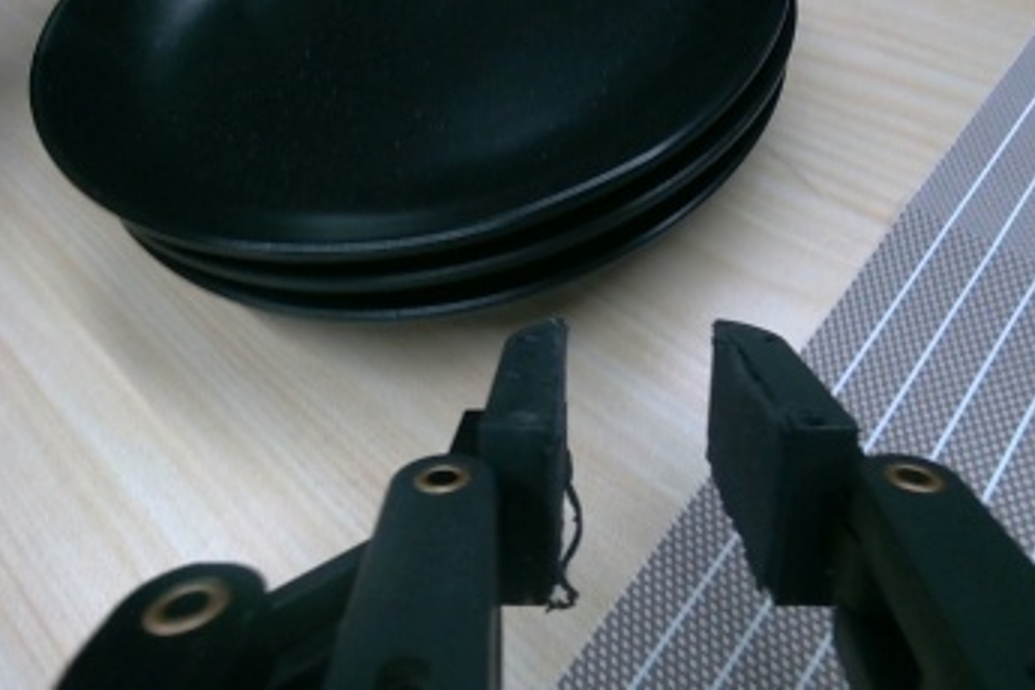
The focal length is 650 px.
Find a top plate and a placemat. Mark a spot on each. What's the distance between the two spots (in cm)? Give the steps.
Top plate: pixel (286, 112), depth ≈ 20.1 cm
Placemat: pixel (1012, 349), depth ≈ 16.0 cm
Difference in the image plane ≈ 21.1 cm
Depth difference = 20.1 − 16.0 = 4.1 cm
Total distance = √(difference in the image plane² + depth difference²) = √(21.1² + 4.1²) = 21.5 cm
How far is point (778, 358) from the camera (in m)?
0.09
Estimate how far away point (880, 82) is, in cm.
21.6
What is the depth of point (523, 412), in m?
0.08
